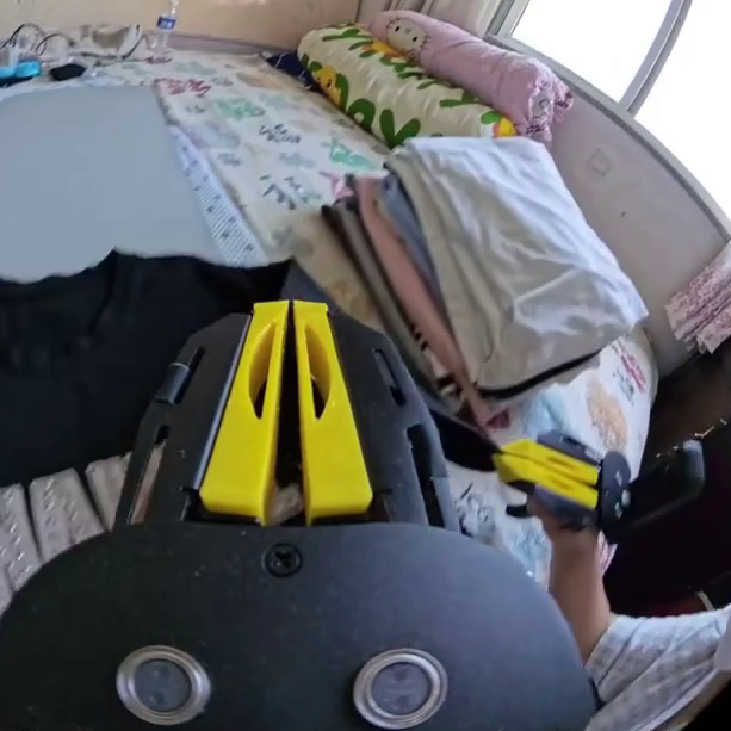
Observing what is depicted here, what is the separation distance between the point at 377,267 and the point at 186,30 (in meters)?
1.626

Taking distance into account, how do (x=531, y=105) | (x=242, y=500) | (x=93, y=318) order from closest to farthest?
(x=242, y=500) < (x=93, y=318) < (x=531, y=105)

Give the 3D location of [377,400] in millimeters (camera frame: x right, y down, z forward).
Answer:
(3, 9, 88)

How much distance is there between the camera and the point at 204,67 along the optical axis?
0.777m

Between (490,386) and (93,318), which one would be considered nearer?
(93,318)

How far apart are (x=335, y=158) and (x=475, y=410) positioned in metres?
0.658

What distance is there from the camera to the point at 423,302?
0.431m

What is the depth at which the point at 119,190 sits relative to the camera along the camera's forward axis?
0.364 metres

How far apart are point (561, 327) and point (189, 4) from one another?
6.108 feet

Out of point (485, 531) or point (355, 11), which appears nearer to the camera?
point (485, 531)

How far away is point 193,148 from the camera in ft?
1.638

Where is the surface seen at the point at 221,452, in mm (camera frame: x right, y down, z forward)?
(-31, 21, 70)

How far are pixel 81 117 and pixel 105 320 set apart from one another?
0.602 m

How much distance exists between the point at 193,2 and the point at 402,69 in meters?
1.077

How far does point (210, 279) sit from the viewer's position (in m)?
0.354

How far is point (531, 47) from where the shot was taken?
3.453 ft

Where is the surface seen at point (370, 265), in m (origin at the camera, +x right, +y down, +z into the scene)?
(0.010, -0.143, 0.470)

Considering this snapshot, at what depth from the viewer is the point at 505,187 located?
401mm

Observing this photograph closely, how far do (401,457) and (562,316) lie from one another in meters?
0.385

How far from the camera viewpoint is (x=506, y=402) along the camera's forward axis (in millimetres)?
409

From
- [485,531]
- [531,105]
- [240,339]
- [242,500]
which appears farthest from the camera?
[531,105]

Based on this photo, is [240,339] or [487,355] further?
[487,355]

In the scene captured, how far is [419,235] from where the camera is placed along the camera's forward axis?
431 millimetres
